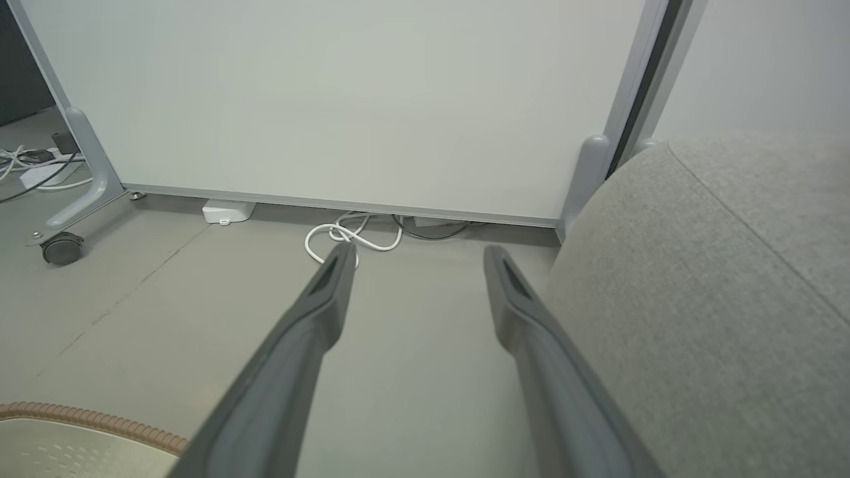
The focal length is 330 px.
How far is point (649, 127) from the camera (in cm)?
48.5
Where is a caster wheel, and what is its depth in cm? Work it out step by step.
Position in the image: (63, 246)
Edges: (62, 232), (62, 265)
Size in the image = 265 - 232 = 33 px
Actual size ≈ 6.3 cm
Distance = focal length * actual size / size in the image = 330 * 6.3 / 33 = 63.0 cm
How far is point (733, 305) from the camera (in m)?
0.13
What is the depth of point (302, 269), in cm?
60.3
